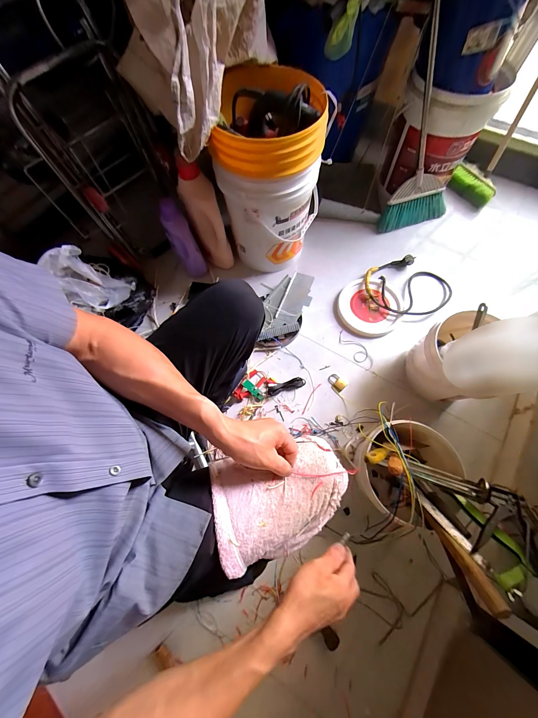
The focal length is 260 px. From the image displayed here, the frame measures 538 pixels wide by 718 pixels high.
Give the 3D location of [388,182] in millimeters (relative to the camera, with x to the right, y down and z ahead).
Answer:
(490, -724, 1081)

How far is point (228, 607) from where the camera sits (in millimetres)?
650

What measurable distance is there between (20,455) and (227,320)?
0.979 ft

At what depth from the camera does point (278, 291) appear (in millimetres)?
937

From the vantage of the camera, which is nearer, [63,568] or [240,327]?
[63,568]

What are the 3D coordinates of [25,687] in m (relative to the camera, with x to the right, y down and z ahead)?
(-0.163, 0.219, 0.176)

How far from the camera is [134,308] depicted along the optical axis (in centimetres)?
82.7

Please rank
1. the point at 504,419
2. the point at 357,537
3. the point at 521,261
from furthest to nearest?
the point at 521,261
the point at 504,419
the point at 357,537

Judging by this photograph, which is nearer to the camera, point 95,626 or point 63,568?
point 63,568

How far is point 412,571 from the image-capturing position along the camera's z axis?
2.156 ft

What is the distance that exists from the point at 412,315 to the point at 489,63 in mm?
737

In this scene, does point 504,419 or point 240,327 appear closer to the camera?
point 240,327

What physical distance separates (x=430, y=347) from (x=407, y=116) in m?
0.826

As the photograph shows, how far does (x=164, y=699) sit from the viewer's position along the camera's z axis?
0.914ft

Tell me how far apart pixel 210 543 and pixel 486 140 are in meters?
1.636

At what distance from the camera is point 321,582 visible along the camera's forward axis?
1.154 ft

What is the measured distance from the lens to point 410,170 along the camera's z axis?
0.988 m

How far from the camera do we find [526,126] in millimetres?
1011

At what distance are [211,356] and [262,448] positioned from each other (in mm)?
175

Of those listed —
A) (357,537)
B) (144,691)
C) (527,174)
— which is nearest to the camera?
(144,691)

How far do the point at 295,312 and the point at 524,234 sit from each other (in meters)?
1.315

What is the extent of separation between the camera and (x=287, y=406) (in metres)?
0.827

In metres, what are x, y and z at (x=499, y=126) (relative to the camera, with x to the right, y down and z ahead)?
(0.883, -0.891, 1.009)
